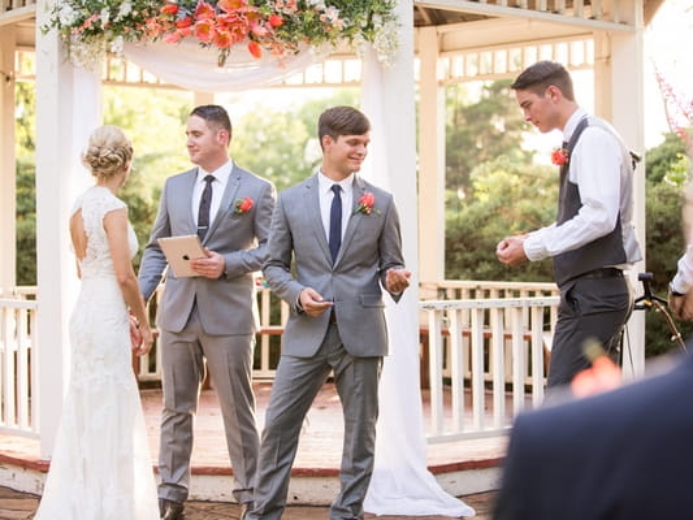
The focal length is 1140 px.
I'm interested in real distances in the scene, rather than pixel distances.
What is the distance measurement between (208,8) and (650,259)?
19.1 ft

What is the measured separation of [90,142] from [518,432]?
4.05 meters

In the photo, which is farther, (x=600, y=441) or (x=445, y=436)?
(x=445, y=436)

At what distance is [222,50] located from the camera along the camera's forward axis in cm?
616

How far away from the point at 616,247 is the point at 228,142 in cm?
209

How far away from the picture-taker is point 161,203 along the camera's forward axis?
225 inches

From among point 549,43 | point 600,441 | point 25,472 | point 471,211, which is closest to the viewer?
point 600,441

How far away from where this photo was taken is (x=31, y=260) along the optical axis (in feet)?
47.2

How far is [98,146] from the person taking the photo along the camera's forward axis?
4.90 m

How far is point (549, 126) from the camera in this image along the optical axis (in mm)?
4620

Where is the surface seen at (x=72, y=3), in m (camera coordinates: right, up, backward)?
(-1.50, 1.40, -6.23)

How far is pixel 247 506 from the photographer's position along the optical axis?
5427 mm

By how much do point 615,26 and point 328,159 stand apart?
2.79 m

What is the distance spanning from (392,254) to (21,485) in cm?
287

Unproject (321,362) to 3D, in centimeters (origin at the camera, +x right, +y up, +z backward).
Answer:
(-11, -45, -506)

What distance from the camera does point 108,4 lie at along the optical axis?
20.0ft

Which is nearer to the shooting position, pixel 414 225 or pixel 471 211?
pixel 414 225

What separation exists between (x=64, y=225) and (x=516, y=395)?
9.28ft

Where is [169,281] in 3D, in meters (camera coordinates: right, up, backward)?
(-0.87, -0.11, -5.65)

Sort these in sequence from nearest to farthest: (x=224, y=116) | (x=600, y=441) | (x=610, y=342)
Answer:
(x=600, y=441) < (x=610, y=342) < (x=224, y=116)

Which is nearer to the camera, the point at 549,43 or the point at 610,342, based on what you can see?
the point at 610,342

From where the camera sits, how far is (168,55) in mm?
6306

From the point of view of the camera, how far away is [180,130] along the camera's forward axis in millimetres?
22381
